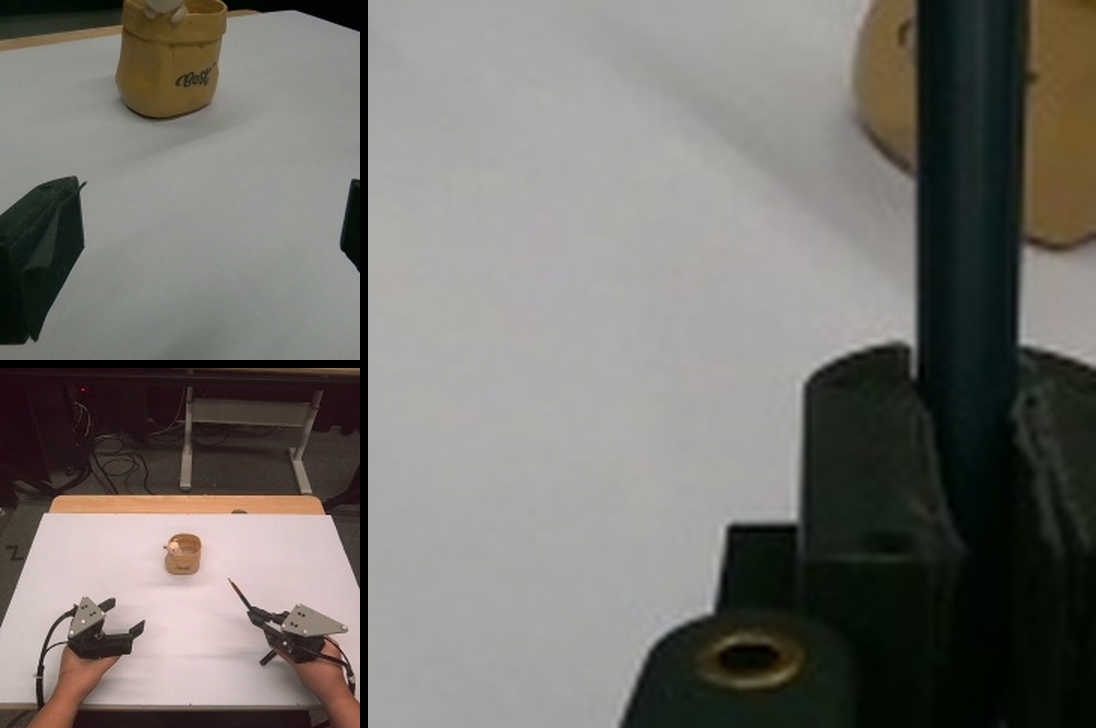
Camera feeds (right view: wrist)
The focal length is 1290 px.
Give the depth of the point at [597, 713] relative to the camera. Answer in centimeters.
About 18.0 cm from the camera.
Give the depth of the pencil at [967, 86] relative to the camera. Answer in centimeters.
About 8.9 cm from the camera.
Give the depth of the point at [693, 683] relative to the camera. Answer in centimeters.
About 6.6 cm from the camera.
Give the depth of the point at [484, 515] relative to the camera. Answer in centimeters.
About 20.6 cm from the camera.
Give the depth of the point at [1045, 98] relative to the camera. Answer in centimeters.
About 26.9 cm from the camera.
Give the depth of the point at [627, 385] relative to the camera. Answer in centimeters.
About 23.5 cm from the camera.
